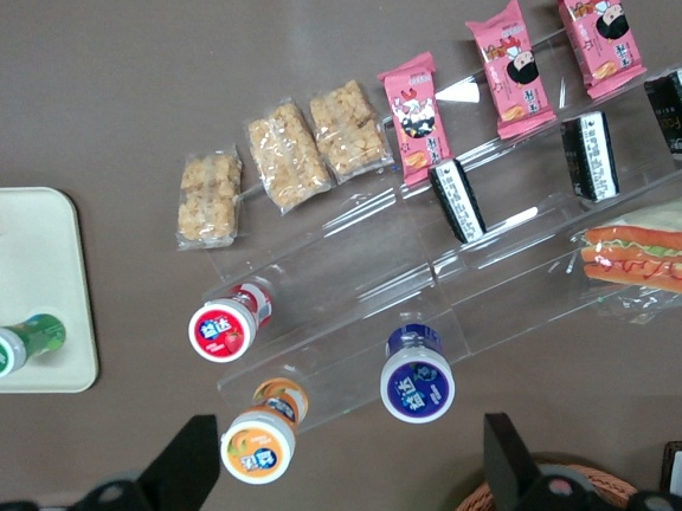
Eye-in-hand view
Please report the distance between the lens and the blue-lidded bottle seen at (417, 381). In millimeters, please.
334 millimeters.
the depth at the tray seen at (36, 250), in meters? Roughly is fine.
The tray seen at (36, 250) sits about 0.57 meters away.
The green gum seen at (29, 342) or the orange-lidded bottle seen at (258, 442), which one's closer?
The closer one is the orange-lidded bottle.
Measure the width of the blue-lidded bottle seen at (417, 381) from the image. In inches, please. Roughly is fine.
Close to 2 inches.
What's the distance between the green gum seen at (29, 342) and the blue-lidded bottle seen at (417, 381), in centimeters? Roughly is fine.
Looks like 48 centimeters.
